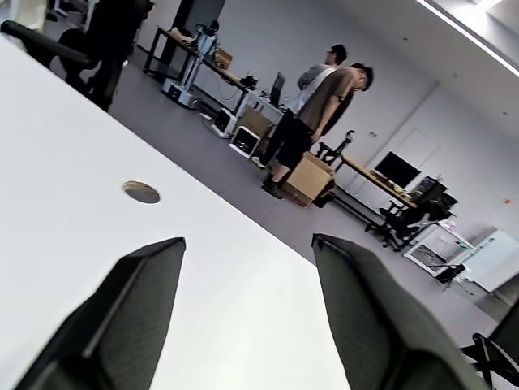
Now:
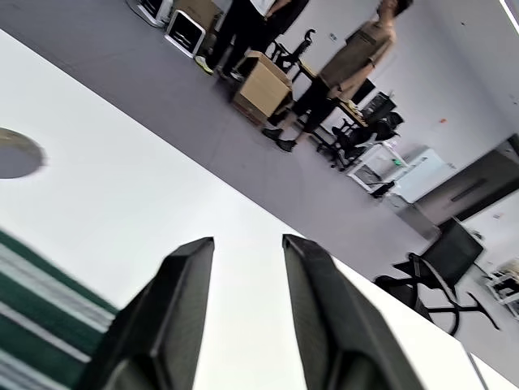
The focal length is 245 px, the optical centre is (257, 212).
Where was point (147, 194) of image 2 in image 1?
[213, 224]
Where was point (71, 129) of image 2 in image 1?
[174, 185]
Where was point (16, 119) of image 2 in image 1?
[146, 178]
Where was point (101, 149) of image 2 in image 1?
[189, 196]
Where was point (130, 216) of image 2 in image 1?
[202, 233]
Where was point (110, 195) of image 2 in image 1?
[191, 220]
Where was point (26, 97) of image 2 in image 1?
[152, 168]
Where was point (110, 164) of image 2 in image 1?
[193, 205]
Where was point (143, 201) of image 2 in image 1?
[210, 227]
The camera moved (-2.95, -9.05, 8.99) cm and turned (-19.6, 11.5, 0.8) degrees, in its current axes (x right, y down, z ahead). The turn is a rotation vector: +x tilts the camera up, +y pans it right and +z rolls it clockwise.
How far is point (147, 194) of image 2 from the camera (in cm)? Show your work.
Same point in image 1: (213, 224)
Lens distortion: small
With the camera's turn undone = (213, 224) rotated by (19.6, -11.5, -0.8) degrees = (155, 137)
Shift in y = 137 − 194 = -57 px
Pixels from centre = 137 − 212 = -75 px
Depth = (focal length × move down − pixels from centre × move ahead) / shift = (245 × (-9.05) − (-75) × 8.99) / (-57) = (-2217.25 − (-674.25)) / (-57) = -1543 / (-57) = 27.1 cm
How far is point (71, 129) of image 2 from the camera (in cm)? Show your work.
Same point in image 1: (174, 185)
Lens distortion: small
With the camera's turn undone = (174, 185) rotated by (19.6, -11.5, -0.8) degrees = (99, 87)
Shift in y = 87 − 129 = -42 px
Pixels from centre = 87 − 212 = -125 px
Depth = (focal length × move down − pixels from centre × move ahead) / shift = (245 × (-9.05) − (-125) × 8.99) / (-42) = (-2217.25 − (-1123.75)) / (-42) = -1093.5 / (-42) = 26.0 cm
